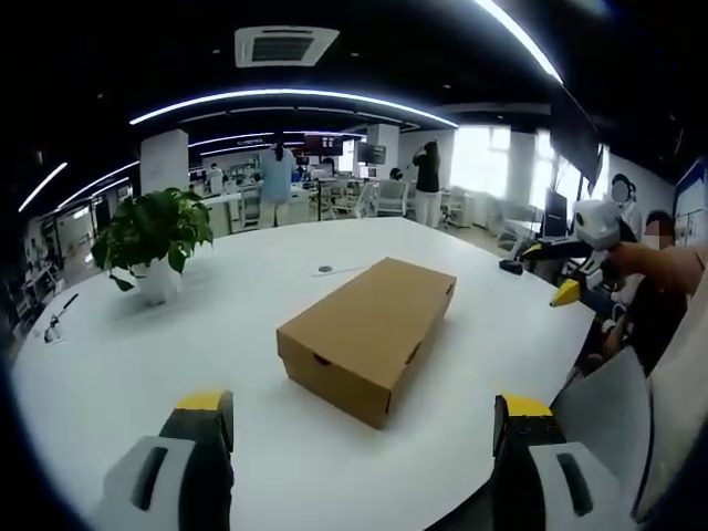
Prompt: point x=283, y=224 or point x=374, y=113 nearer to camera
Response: Point x=283, y=224

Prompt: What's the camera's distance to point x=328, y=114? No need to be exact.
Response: About 443 cm

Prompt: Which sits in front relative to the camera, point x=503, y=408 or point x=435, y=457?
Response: Point x=503, y=408

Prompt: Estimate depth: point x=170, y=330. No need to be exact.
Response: About 37 cm

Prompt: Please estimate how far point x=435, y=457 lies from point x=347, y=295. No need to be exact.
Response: About 26 cm

